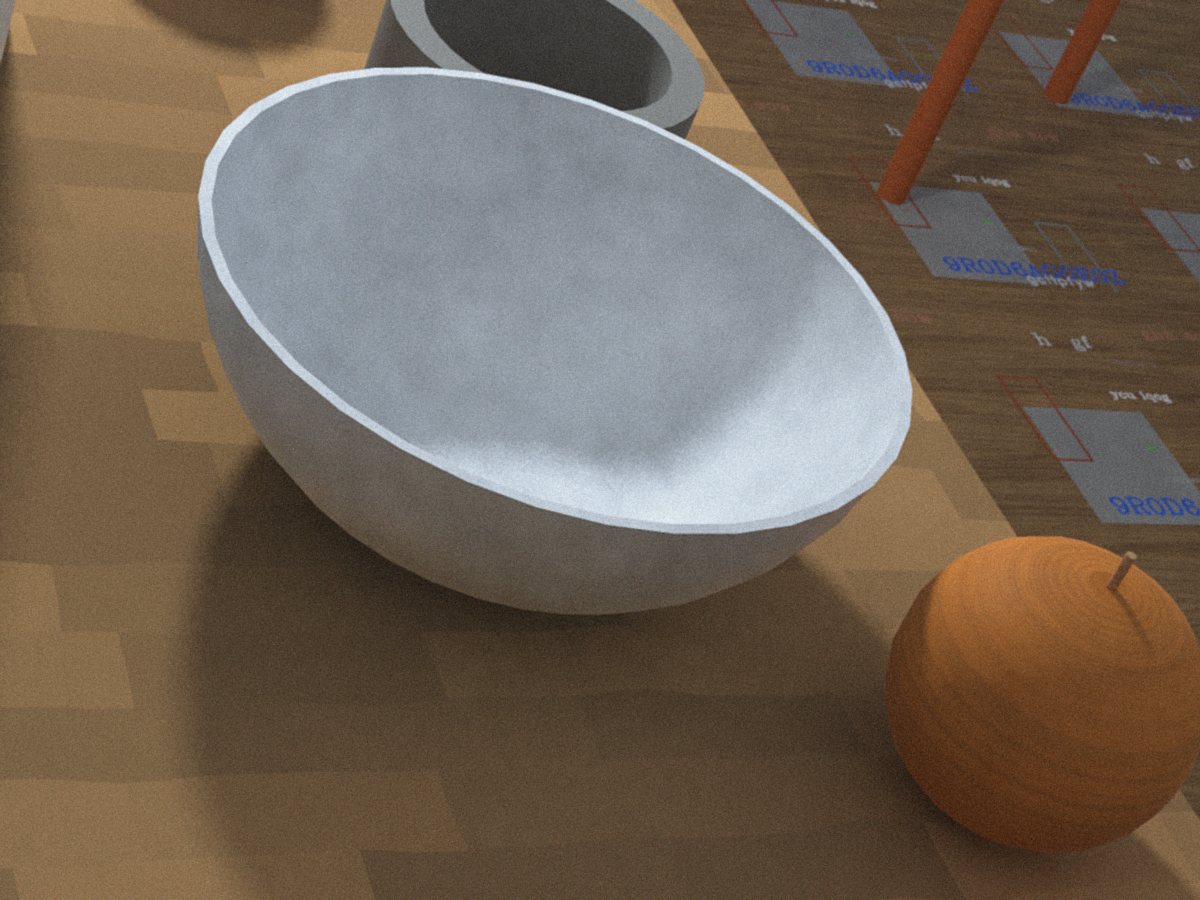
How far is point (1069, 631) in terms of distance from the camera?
1.741 ft

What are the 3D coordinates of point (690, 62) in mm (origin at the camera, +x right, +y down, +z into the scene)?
(27, -115, 718)

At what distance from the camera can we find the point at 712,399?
63.4 cm

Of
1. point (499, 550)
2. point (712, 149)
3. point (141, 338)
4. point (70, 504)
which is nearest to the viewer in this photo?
point (499, 550)

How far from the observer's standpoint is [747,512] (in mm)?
601

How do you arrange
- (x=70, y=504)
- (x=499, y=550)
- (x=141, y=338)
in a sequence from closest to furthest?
(x=499, y=550)
(x=70, y=504)
(x=141, y=338)

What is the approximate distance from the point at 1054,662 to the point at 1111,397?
158.1cm

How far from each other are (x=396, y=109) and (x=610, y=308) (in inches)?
3.10

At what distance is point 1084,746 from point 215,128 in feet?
1.036

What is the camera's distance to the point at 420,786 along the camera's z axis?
20.49 inches

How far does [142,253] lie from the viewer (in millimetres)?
636

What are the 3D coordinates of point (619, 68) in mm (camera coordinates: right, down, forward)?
(6, -117, 736)

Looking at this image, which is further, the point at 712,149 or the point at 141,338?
the point at 712,149

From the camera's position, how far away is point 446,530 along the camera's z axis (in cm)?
51.2

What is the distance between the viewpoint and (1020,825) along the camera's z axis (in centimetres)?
54.0

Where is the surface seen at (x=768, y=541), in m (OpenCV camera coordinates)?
(0.037, 0.020, 0.527)

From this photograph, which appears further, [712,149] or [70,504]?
[712,149]

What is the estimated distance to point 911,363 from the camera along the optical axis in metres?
2.002

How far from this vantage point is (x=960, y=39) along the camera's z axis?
210.6 centimetres

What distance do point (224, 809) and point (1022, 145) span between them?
1.992 meters

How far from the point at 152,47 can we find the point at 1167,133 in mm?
1964

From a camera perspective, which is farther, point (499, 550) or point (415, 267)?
point (415, 267)

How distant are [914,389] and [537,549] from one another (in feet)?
0.757
